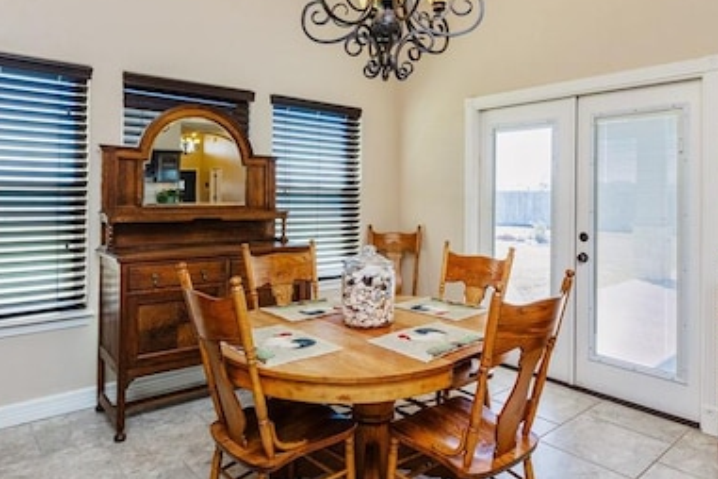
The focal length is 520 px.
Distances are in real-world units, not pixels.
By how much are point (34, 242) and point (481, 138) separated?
3.16m

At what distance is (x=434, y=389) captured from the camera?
1850 millimetres

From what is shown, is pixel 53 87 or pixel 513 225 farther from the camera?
pixel 513 225

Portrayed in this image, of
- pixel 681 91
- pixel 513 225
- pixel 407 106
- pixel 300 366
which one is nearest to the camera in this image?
pixel 300 366

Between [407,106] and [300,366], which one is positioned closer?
[300,366]

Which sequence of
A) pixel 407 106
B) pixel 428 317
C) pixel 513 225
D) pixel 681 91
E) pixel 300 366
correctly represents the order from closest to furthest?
pixel 300 366 < pixel 428 317 < pixel 681 91 < pixel 513 225 < pixel 407 106

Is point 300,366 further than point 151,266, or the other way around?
point 151,266

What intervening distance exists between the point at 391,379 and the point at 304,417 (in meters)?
0.59

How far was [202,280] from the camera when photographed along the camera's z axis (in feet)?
10.2

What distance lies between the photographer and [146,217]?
3115 millimetres

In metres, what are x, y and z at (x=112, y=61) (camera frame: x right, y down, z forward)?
(-1.54, -1.13, 3.21)

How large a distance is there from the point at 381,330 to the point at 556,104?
2269 millimetres

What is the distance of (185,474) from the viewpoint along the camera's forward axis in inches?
103

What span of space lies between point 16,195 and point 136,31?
1.23 metres

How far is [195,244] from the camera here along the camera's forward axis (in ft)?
10.8

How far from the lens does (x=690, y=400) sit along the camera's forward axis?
119 inches

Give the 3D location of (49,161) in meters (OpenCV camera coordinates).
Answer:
(-1.82, -0.48, 3.09)

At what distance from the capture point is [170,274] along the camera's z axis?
9.85ft

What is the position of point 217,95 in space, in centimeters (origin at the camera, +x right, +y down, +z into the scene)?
(-98, -102, 358)

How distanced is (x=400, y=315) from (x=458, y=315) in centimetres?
28

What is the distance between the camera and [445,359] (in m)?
1.89

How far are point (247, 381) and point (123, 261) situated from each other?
142 cm

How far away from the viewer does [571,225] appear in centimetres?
352
